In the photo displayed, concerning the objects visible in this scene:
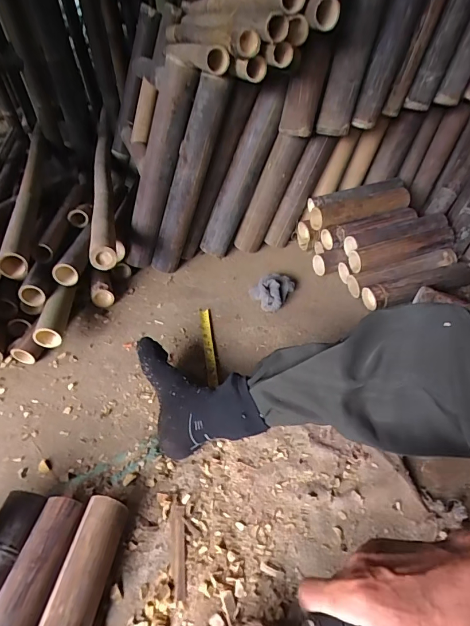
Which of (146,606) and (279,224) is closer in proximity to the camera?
(146,606)

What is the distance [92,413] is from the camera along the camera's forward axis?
745 mm

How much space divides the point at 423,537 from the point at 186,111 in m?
0.906

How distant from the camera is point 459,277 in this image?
0.903 meters

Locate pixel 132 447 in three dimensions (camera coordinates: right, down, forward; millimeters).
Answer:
(-176, 230, 671)

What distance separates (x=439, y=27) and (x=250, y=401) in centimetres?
88.4

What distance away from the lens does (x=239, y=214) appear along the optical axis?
107.1 centimetres

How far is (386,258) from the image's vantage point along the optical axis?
920mm

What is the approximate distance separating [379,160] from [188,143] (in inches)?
21.03

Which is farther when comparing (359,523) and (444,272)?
(444,272)

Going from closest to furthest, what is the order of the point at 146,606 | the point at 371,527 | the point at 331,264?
the point at 146,606 → the point at 371,527 → the point at 331,264

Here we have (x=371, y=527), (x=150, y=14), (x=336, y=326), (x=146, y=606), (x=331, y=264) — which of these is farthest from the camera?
(x=150, y=14)

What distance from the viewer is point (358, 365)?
512 mm

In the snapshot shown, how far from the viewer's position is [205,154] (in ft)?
2.962

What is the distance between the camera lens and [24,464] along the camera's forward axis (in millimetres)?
671

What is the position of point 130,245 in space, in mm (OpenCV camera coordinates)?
(-267, -174, 1008)

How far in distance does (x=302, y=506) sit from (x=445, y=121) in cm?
102.3

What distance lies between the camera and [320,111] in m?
0.893

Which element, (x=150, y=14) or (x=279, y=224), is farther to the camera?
(x=150, y=14)

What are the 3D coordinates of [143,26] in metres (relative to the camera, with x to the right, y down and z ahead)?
(-0.298, -0.930, 1.274)

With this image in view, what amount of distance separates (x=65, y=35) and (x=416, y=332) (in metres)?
2.616

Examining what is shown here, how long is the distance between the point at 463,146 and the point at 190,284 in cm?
84.2

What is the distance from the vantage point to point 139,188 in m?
0.963
